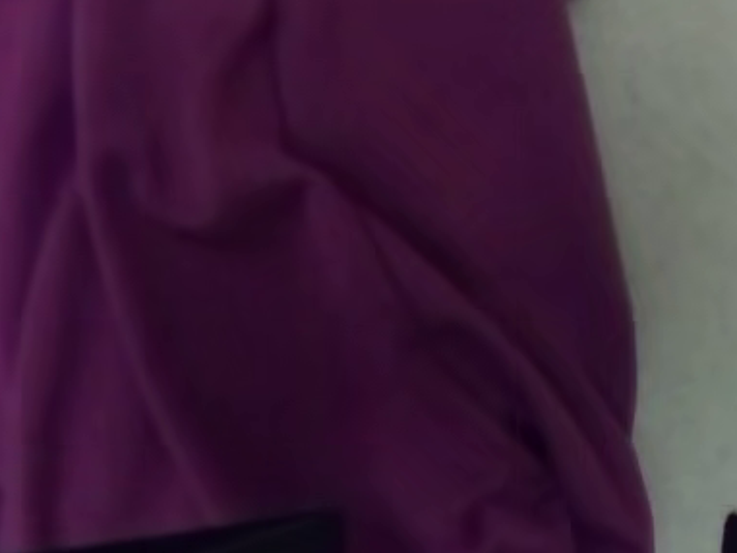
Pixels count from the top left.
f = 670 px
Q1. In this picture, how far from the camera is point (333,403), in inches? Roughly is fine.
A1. 5 inches

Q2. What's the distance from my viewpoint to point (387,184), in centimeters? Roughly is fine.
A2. 12 centimeters

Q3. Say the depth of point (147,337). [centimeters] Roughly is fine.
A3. 13 centimeters

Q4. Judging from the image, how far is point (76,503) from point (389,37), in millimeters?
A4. 123 millimeters

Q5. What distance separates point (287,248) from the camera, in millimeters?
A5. 127 millimeters

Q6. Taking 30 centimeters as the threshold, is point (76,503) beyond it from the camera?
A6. nope

